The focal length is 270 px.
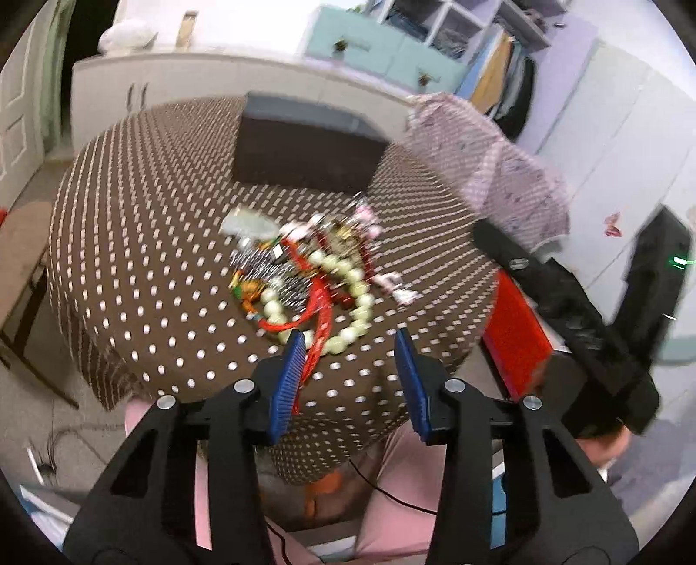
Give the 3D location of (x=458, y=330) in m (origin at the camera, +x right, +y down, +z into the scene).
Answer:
(0.081, 0.046, 0.184)

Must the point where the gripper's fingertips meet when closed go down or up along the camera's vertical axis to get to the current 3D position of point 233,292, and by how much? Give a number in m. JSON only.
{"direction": "up", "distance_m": 0.022}

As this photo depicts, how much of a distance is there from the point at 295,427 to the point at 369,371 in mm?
51

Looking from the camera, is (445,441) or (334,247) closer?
(445,441)

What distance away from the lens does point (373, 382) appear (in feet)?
0.442

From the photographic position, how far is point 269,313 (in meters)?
0.139

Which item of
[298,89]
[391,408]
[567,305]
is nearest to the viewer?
[567,305]

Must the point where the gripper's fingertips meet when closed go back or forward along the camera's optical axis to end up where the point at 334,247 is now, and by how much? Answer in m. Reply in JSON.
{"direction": "forward", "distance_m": 0.055}

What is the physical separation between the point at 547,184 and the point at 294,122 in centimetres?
108.7

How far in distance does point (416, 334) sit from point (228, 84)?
104.7 centimetres

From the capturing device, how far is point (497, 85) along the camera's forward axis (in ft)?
3.083

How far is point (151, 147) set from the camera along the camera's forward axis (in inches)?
8.11

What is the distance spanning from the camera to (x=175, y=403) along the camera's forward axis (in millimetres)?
59

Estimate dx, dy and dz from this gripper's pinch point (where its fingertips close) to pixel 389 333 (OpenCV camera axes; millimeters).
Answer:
(24, 5, 30)

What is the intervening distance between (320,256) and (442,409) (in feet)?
0.401

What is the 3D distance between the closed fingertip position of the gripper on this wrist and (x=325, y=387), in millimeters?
28

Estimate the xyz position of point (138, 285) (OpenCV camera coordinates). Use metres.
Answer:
(-0.117, 0.009, 0.115)

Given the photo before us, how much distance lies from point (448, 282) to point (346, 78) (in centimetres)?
97.8

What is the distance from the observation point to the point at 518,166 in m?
0.776

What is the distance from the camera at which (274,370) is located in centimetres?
8.3

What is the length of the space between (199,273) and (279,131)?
0.132 m

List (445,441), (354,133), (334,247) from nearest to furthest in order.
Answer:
(445,441) < (334,247) < (354,133)

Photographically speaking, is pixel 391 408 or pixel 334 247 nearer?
pixel 391 408

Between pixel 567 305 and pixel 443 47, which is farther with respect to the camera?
pixel 443 47

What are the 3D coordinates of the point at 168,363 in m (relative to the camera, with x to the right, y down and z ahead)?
(-0.084, 0.044, 0.099)

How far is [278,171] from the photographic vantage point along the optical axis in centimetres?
22.5

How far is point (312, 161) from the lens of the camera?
0.751ft
